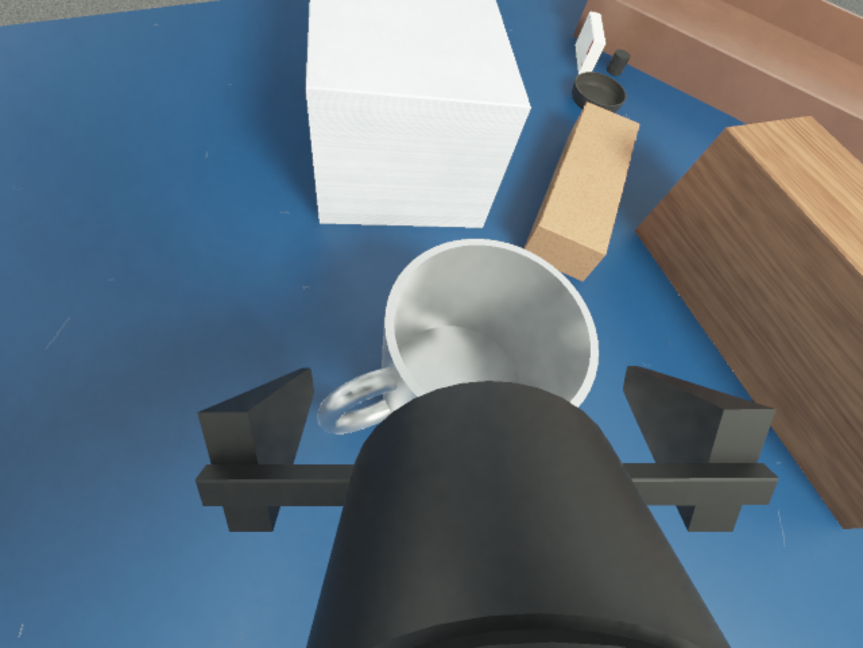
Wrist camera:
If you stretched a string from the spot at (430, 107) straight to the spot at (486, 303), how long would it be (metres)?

0.11

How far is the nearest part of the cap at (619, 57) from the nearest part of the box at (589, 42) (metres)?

0.02

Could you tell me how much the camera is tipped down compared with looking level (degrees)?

61

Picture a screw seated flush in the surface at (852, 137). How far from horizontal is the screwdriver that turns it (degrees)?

0

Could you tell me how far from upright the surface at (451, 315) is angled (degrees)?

4

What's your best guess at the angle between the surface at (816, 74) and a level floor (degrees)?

0

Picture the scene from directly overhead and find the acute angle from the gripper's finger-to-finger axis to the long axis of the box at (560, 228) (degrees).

67

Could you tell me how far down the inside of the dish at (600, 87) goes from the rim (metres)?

0.01

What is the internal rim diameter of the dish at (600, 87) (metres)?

0.05

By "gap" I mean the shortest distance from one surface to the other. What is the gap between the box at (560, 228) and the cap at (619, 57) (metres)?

0.12

